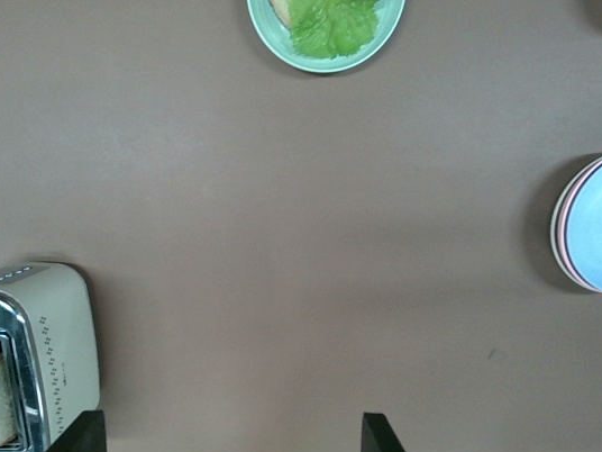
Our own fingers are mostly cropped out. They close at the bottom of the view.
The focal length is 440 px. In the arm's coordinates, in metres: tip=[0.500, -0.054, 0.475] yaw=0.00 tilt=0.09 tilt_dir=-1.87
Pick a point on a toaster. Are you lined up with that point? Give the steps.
Toaster: pixel (26, 312)
Spot straight below the gripper: (262, 260)
Gap right in the image ≈ -0.263 m
Gap up in the image ≈ -0.031 m
Image right, in the arm's axes = (cos(yaw), sin(yaw)) = (cos(0.00), sin(0.00)) = (1.000, 0.000)
Image up, in the arm's axes = (-sin(yaw), cos(yaw)) = (0.000, 1.000)
Move = gap right · image right + gap up · image up = -0.263 · (1.000, 0.000) + (-0.031) · (0.000, 1.000) = (-0.263, -0.031) m
Goal = tip + move = (0.500, -0.054) + (-0.263, -0.031) = (0.237, -0.085) m
Distance to move = √((-0.263)² + (-0.031)²) = 0.265 m
Lined up (within 0.02 m)? 0.265 ≥ 0.02, so no
